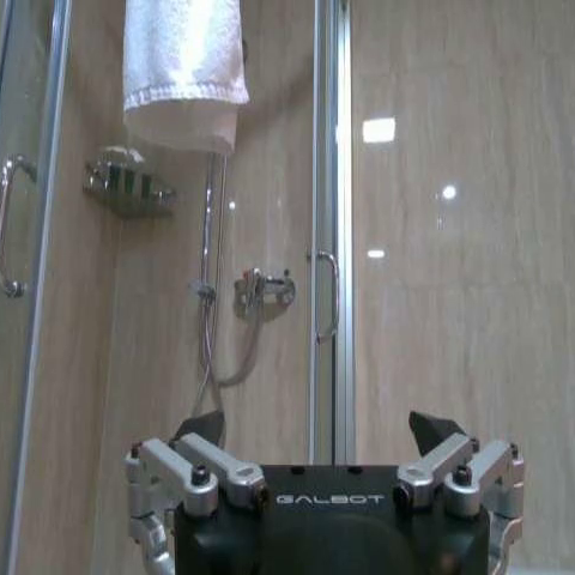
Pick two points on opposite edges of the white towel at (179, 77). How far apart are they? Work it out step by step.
Real span ≈ 16.2 cm
Opposite edges: (123, 77), (243, 77)
Apparent span = 243 - 123 = 120 px
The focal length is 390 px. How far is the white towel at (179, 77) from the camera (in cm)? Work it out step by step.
Depth = focal length × real span / apparent span = 390 × 16.2 / 120 = 52.6 cm
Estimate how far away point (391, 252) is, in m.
1.262
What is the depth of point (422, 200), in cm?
126.4
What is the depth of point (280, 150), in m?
1.418
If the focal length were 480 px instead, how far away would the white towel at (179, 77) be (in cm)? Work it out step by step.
Depth = focal length × real span / apparent span = 480 × 16.2 / 120 = 64.8 cm
